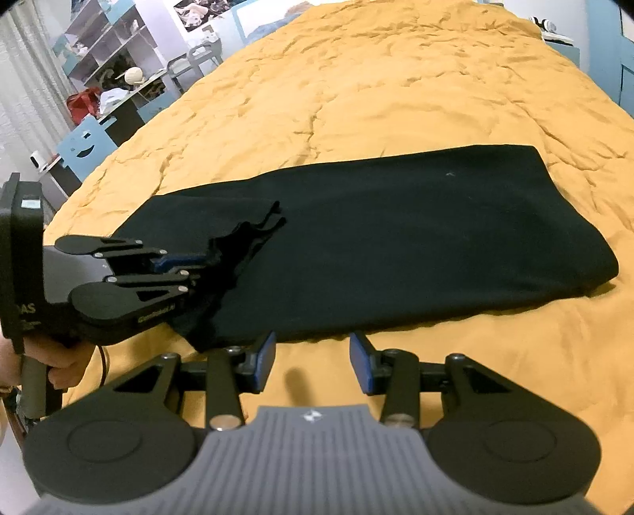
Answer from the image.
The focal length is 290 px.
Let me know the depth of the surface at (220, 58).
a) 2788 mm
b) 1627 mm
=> b) 1627 mm
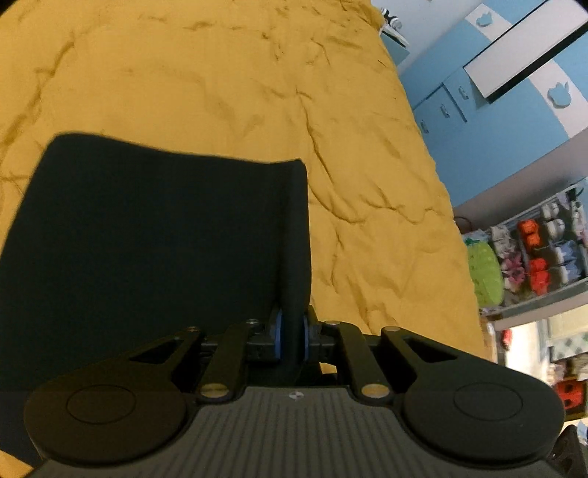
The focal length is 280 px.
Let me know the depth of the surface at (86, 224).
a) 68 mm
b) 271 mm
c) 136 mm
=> c) 136 mm
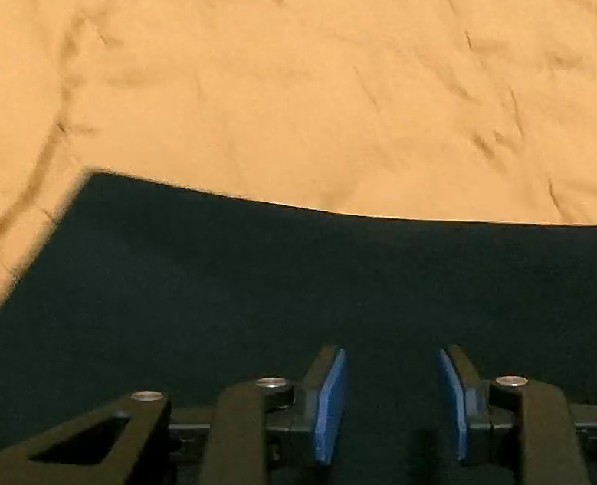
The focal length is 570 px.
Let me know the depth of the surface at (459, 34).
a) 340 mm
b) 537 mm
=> b) 537 mm
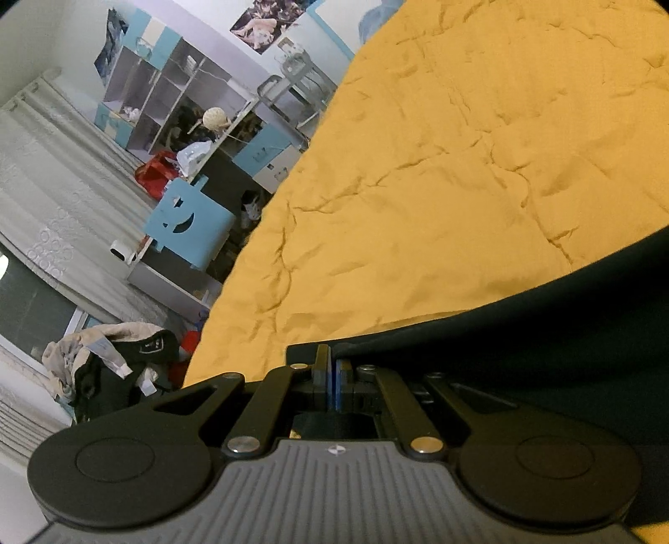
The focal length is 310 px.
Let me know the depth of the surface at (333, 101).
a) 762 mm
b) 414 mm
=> a) 762 mm
